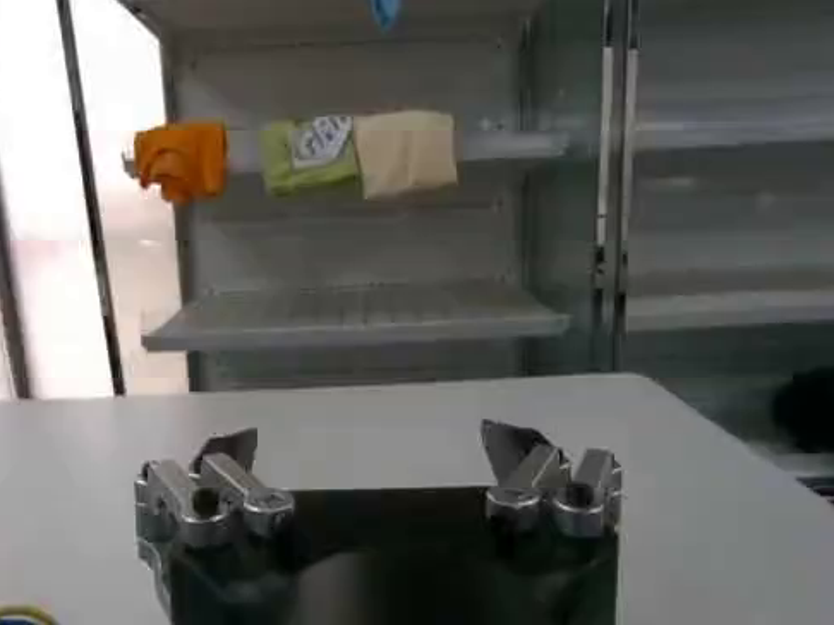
**Question:** Quick check: the cloth at (405,138) wider than 30 centimeters? (Y/N)
**Answer:** N

**Question:** Find the depth of the cloth at (405,138). Use cm.
**Answer:** Somewhere near 112.1 centimeters.

